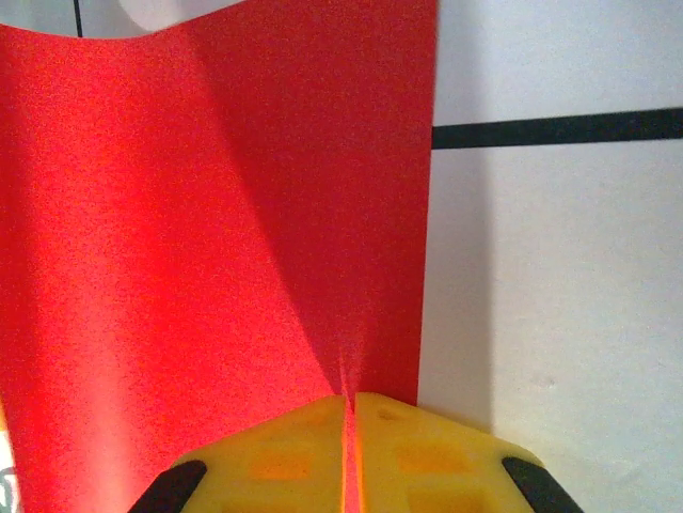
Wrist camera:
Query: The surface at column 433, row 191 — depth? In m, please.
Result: About 0.076 m
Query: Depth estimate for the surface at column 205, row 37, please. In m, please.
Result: About 0.105 m
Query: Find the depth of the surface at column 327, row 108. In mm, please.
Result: About 86 mm
